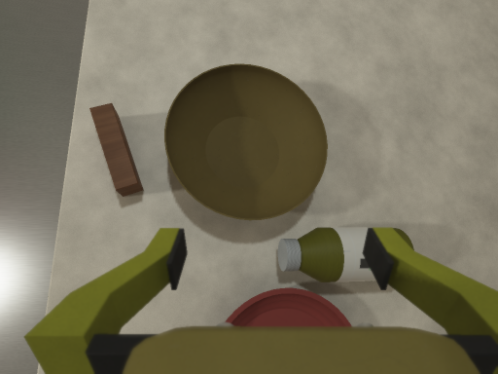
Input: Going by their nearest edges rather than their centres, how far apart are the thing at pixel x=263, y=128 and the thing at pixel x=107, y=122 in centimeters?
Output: 3.3
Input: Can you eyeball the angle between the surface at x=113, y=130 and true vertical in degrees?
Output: 89
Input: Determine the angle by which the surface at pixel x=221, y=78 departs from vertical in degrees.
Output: 33
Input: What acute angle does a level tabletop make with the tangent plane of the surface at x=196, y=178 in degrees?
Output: 39
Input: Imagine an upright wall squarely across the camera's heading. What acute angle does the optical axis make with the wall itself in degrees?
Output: 17
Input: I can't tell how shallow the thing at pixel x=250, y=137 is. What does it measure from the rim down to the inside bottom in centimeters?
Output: 3.8
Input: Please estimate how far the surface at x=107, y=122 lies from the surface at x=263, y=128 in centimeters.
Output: 15.6
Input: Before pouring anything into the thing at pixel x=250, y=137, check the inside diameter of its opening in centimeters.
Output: 15.4
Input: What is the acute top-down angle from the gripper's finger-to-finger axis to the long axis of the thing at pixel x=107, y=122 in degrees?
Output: 68
